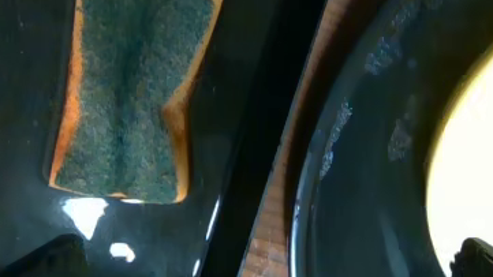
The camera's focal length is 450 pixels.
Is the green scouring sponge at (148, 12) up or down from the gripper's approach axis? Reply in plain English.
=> In the gripper's own frame, the vertical direction toward the green scouring sponge at (148, 12) is up.
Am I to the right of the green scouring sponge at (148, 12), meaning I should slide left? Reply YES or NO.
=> YES
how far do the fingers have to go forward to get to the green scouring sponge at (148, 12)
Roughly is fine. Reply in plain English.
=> The fingertips would come level with the green scouring sponge at (148, 12) after a forward move of 9 cm.
